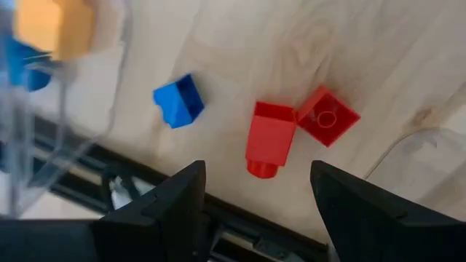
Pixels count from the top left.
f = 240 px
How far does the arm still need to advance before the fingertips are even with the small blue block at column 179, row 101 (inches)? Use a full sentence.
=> Ignoring sideways offset, the small blue block at column 179, row 101 is ahead of the fingertips along the tool axis by 2.8in.
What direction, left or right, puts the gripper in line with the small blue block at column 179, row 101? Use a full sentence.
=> Measured against the claw, the small blue block at column 179, row 101 lies left.
